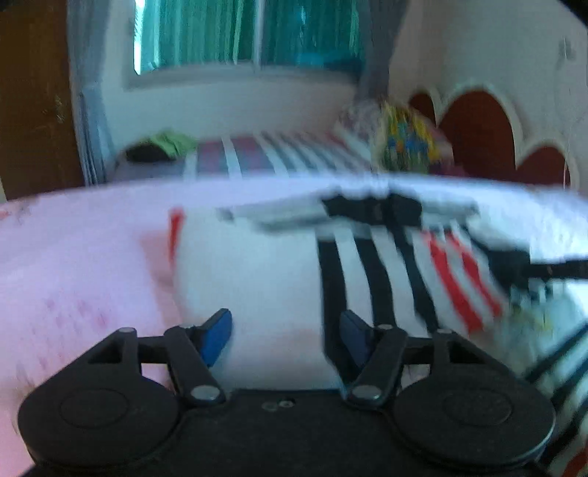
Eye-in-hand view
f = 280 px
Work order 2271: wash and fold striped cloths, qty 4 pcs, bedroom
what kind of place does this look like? It looks like a room in a home, with a curtained window at the back.
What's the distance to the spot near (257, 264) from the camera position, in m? 0.217 m
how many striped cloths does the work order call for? 4 pcs
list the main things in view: striped cloth, black gripper, window, curtains
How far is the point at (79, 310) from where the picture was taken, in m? 0.169 m
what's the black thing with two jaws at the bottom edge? a robot gripper
